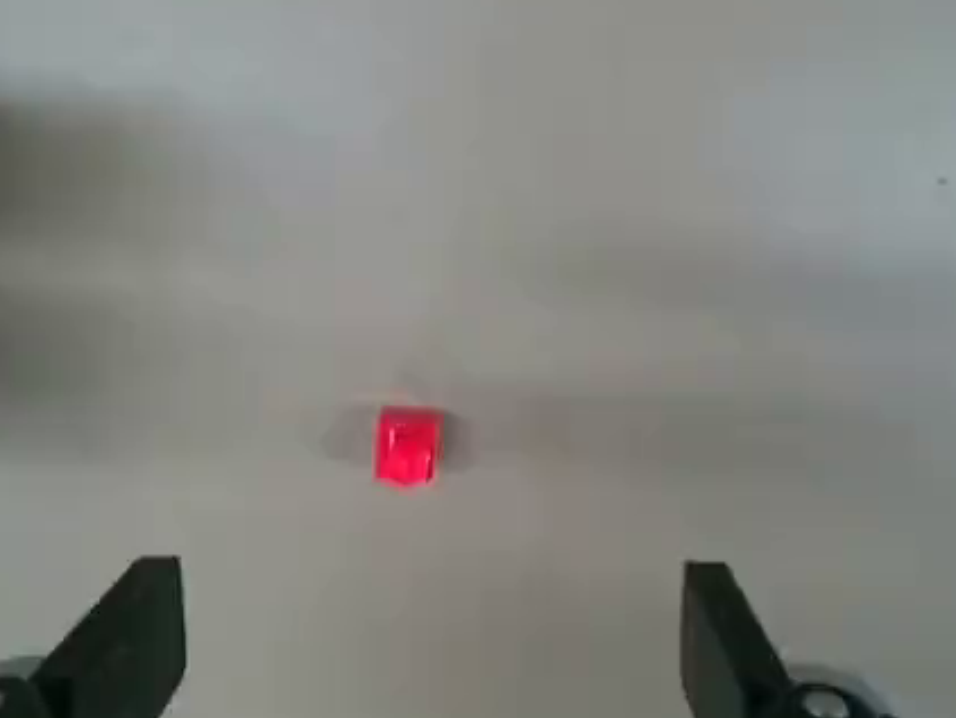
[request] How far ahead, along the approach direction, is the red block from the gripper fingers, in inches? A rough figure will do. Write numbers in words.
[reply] twelve inches
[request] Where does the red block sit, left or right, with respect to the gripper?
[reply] left
